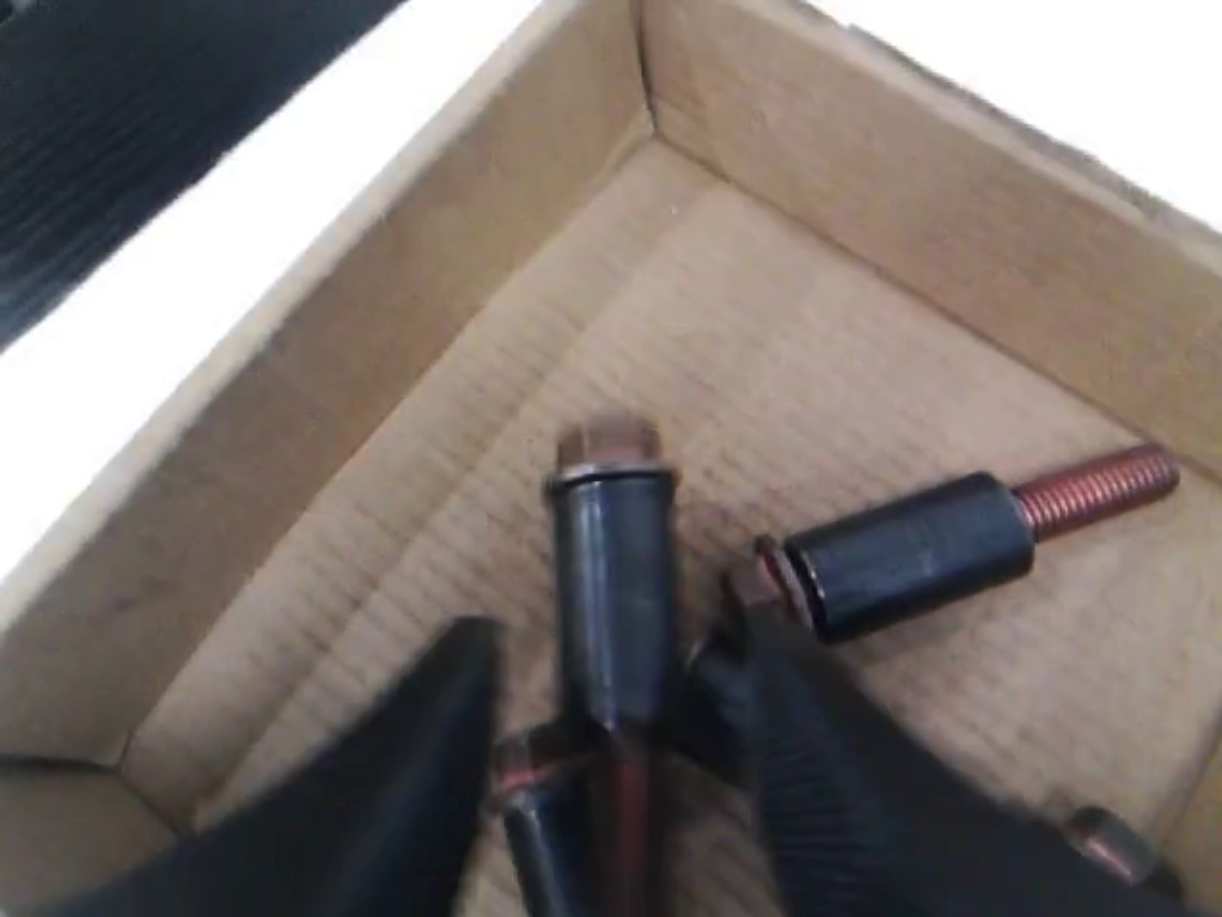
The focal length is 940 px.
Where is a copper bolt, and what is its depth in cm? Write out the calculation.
Position in the image: (1100, 488)
Edges: (1024, 516), (1175, 462)
Apparent size = √((1175 - 1024)² + (516 - 462)²) = 160 px
Real size ≈ 2.8 cm
Depth = focal length × real size / apparent size = 940 × 2.8 / 160 = 16.4 cm
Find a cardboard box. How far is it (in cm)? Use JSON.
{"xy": [707, 214], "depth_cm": 18.5}
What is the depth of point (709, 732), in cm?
14.9
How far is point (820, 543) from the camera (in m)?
0.155
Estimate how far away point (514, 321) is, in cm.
17.9
